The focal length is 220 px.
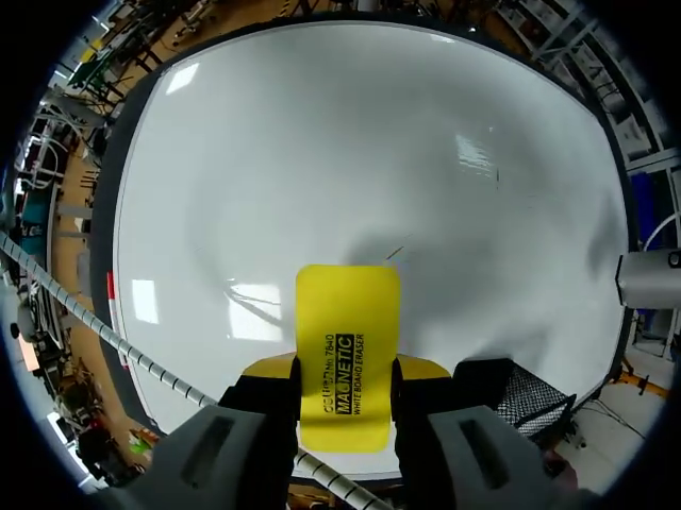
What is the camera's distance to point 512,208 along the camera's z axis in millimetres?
167

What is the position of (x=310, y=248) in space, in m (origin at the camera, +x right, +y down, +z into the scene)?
(-0.028, -0.010, 0.171)

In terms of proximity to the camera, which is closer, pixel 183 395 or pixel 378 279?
pixel 378 279

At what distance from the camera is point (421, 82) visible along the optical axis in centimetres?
16.8

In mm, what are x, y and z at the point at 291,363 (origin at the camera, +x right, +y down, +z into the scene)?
(-24, 45, 87)

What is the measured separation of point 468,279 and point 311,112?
20.3cm

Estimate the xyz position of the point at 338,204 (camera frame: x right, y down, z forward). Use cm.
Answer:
(-0.6, -4.3, 17.0)

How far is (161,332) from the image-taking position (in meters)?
0.174

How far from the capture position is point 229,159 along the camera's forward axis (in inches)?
6.76

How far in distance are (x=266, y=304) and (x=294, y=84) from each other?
213mm

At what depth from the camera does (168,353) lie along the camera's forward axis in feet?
0.573

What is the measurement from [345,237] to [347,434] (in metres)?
0.133

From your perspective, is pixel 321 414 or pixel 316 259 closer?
pixel 321 414

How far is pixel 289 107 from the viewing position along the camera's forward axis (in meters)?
0.170

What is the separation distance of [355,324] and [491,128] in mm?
233

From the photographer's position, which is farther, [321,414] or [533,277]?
[533,277]

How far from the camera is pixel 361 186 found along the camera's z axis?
17.0 cm

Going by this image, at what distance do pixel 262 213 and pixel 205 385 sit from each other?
18.7cm

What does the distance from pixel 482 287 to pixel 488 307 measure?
2.1 centimetres

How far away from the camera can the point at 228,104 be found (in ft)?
0.562

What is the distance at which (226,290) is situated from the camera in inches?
6.79
